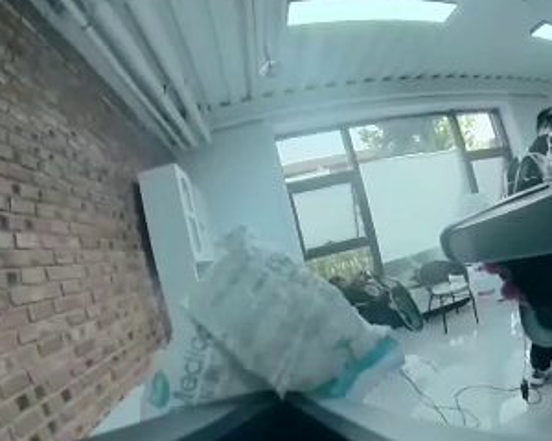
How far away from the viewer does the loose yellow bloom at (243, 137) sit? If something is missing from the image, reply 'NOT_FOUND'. NOT_FOUND
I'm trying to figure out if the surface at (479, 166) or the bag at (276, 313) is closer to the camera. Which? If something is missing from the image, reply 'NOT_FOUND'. the bag at (276, 313)
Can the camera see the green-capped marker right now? no
